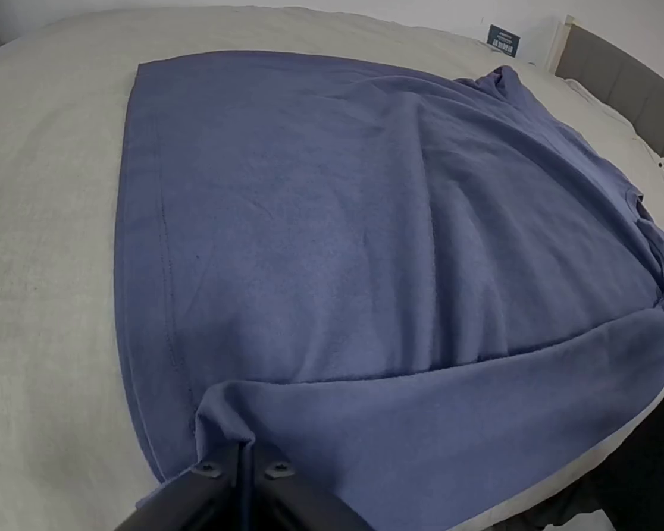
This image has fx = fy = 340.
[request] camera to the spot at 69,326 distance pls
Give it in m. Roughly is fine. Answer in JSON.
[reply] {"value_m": 0.10}
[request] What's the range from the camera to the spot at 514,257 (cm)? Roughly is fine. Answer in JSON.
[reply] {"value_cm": 19}
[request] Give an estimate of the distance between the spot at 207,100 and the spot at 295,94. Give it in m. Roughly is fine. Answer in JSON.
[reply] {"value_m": 0.07}
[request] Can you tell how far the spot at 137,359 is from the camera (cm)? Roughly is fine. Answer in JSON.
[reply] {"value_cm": 10}
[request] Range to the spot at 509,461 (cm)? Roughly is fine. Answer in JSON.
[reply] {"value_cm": 12}
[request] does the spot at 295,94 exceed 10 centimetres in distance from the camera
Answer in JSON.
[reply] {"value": true}
